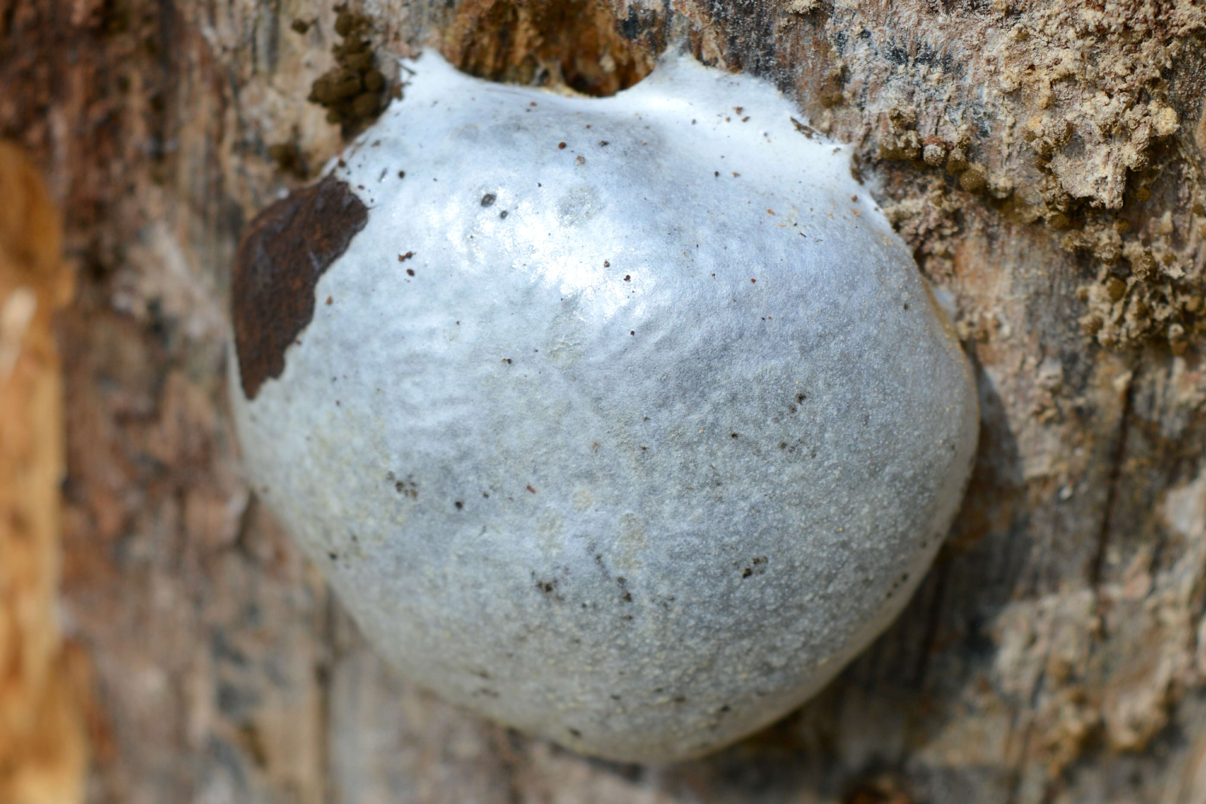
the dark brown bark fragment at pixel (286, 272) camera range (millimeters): 83
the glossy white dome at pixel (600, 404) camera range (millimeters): 75
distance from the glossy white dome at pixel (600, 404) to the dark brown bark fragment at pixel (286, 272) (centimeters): 2.4
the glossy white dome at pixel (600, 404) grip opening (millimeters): 47
